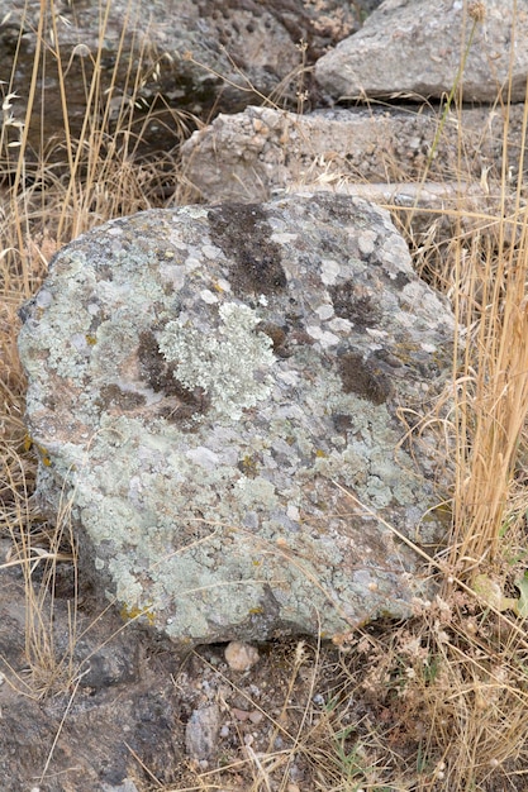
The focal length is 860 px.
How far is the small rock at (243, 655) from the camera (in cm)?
198.4
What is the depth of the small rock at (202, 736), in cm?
188.9
